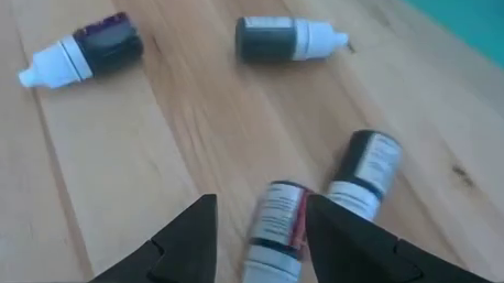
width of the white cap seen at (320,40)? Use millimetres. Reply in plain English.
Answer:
Approximately 15 mm.
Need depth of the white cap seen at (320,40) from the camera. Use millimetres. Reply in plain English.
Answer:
Depth: 152 mm.
